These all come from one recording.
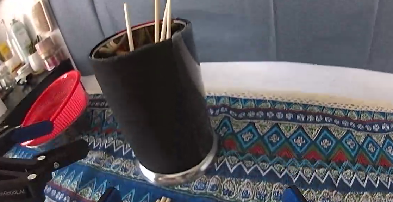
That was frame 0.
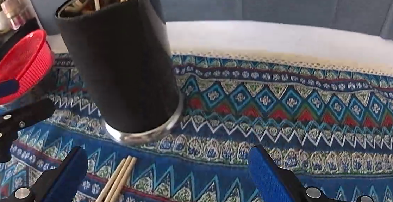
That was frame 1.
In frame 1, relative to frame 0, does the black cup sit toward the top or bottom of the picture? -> Top.
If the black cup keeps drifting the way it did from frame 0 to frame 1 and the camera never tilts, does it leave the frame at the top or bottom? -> Top.
